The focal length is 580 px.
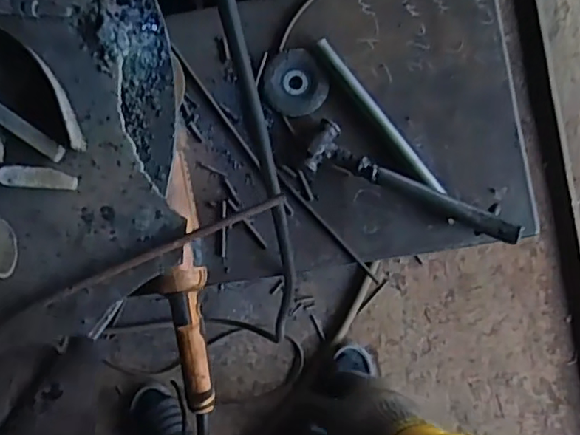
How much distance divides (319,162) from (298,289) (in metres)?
0.561

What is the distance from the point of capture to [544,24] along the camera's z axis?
1.158 m

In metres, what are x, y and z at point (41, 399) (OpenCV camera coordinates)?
(-0.110, 0.081, 0.248)

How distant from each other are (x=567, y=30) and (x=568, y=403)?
0.727 meters

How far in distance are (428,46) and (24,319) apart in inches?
20.19

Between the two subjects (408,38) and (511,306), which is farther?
(511,306)

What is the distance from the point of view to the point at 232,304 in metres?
1.150

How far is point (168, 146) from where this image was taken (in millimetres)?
360

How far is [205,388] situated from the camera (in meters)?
0.600

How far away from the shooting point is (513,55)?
1.176 m

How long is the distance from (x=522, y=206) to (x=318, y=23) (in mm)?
302

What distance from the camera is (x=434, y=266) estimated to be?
45.47 inches

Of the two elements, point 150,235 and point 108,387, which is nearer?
point 150,235

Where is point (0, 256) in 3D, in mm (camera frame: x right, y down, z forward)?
(-161, 22, 310)

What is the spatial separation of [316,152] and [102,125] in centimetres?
32.3

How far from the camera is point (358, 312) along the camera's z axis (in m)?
1.147

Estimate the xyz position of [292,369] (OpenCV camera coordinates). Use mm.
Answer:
(4, 302, 1143)

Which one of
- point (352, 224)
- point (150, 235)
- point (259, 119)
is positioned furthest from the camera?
point (352, 224)

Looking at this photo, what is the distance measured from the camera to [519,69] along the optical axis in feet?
3.863

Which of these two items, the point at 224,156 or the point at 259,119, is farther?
the point at 224,156

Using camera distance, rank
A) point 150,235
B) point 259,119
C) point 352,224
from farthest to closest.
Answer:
1. point 352,224
2. point 259,119
3. point 150,235

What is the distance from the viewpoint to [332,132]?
638mm

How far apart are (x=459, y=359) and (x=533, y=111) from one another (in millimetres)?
504
